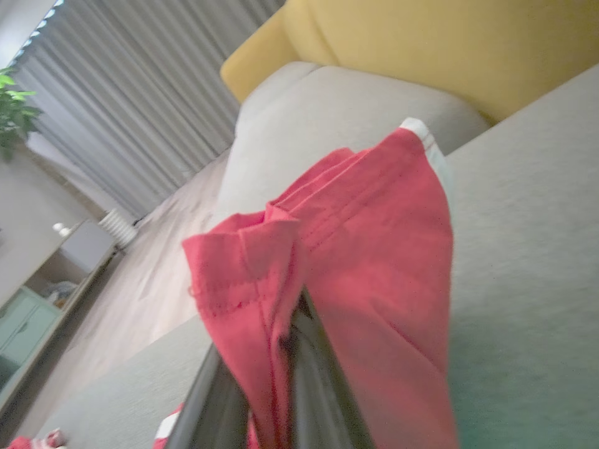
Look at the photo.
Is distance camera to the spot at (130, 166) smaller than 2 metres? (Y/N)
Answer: N.
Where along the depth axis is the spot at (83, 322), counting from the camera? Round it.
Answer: 2.1 metres.
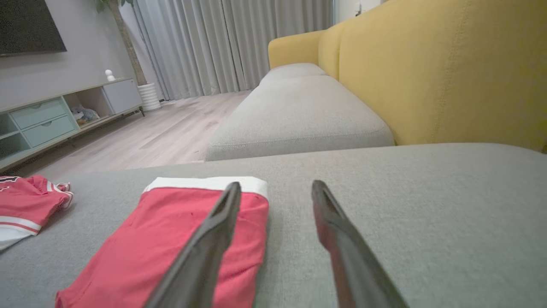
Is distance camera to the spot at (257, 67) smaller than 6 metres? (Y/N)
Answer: Y.
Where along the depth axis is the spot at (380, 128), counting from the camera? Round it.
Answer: 0.6 metres.
